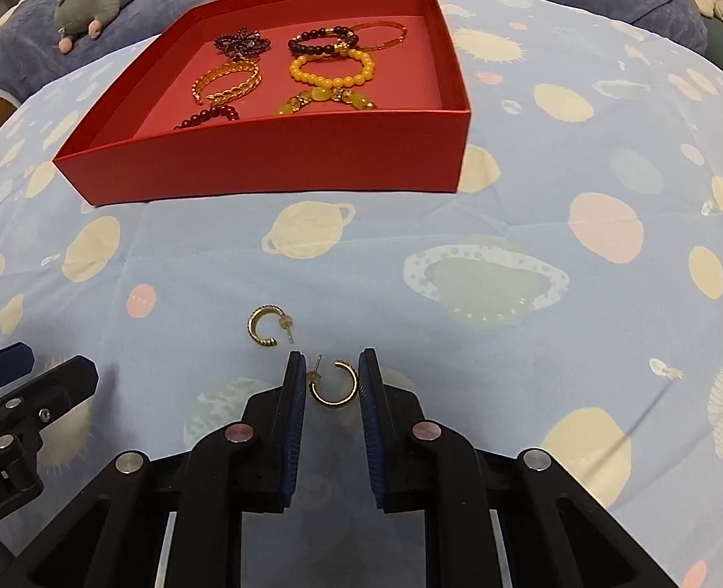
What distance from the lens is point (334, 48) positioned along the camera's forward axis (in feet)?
0.742

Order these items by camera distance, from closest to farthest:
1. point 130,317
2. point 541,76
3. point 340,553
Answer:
1. point 340,553
2. point 130,317
3. point 541,76

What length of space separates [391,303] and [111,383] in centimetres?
14.0

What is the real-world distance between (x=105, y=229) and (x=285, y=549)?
20.9 cm

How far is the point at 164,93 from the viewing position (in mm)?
252

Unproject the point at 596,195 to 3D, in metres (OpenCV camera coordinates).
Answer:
(0.129, -0.051, 0.162)

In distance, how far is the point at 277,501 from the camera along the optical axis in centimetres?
6.2

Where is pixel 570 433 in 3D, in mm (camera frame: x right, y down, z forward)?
(82, 55, 117)

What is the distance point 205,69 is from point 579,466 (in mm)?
384

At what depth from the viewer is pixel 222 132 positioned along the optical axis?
14.1 cm

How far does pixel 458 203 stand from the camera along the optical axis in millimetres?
167

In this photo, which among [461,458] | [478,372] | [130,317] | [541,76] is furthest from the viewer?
[541,76]

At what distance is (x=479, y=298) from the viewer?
0.146m

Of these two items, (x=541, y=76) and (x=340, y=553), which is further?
(x=541, y=76)

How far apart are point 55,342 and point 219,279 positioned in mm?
118

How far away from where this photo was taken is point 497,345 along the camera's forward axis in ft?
0.447

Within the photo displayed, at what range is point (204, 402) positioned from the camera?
0.137 metres

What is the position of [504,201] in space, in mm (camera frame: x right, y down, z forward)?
(71, -44, 165)

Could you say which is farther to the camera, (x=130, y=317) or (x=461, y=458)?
(x=130, y=317)

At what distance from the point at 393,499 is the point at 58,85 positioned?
2.324ft

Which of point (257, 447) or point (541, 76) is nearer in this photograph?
point (257, 447)

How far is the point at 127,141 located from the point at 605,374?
0.814ft

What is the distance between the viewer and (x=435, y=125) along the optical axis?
5.21 inches
